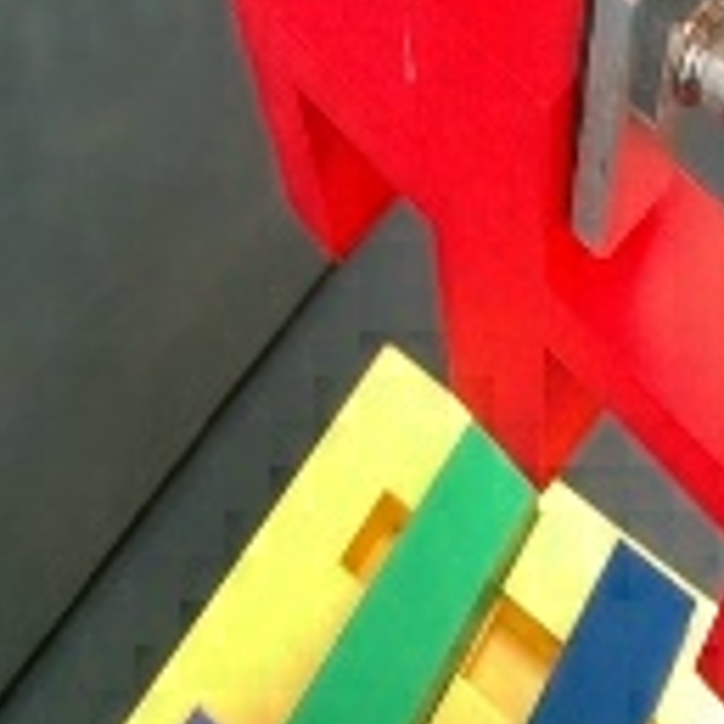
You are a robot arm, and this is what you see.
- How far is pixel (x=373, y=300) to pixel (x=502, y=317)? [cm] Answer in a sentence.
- A string stretched from pixel (x=373, y=300) to pixel (x=502, y=317) would measure 33.3 centimetres.
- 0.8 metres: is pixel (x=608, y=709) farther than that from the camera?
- no
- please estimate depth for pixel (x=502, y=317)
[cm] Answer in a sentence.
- The camera sees pixel (x=502, y=317) at a depth of 17.9 centimetres.
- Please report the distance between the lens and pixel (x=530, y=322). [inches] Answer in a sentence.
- The range from the camera to pixel (x=530, y=322) is 6.7 inches.
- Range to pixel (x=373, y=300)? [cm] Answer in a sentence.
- Pixel (x=373, y=300) has a depth from the camera of 51.1 centimetres.
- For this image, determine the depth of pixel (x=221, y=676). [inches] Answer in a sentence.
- In camera coordinates, pixel (x=221, y=676) has a depth of 14.6 inches.
